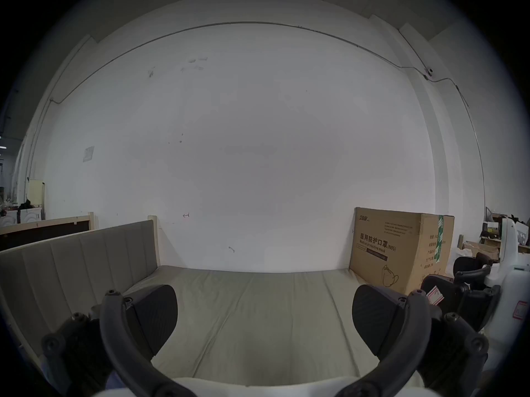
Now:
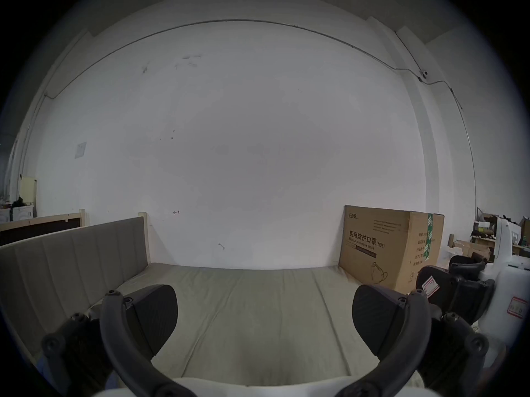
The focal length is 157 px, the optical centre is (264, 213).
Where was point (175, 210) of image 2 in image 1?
[185, 213]
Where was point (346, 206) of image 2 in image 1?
[356, 209]
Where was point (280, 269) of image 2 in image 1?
[290, 272]
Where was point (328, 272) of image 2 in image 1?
[338, 275]
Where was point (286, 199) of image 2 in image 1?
[297, 202]
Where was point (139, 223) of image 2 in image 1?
[149, 226]
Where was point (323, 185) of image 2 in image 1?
[333, 188]
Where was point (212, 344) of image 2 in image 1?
[222, 348]
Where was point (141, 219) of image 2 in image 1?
[151, 222]
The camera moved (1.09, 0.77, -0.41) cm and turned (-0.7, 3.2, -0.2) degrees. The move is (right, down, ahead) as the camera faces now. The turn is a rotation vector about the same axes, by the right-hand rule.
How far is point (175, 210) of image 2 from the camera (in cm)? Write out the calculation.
Same point in image 1: (185, 213)
Lens distortion: too large to triangulate
Depth by eye ≈ 100.3 cm
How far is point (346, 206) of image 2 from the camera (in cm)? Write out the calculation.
Same point in image 1: (356, 209)
Lens distortion: too large to triangulate
Depth by eye ≈ 114.3 cm
